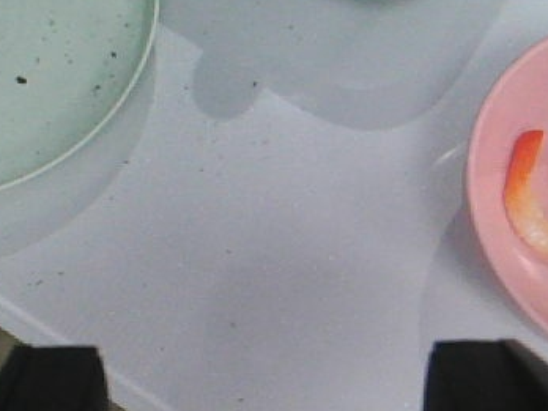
1. Please report the distance between the lens and point 542,254. Use m. Answer in JSON.
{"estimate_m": 0.319}
2. 0.2 metres — is point 259,328 closer than that to the camera? Answer in JSON.
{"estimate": false}
3. From the camera, how far is point 318,351 in m? Answer in JSON.
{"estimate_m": 0.313}
4. At what distance from the camera does point 122,378 appear in m? Answer in JSON.
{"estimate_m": 0.306}
5. Depth of point 402,54 from the viewer in m? Answer in JSON.
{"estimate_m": 0.353}
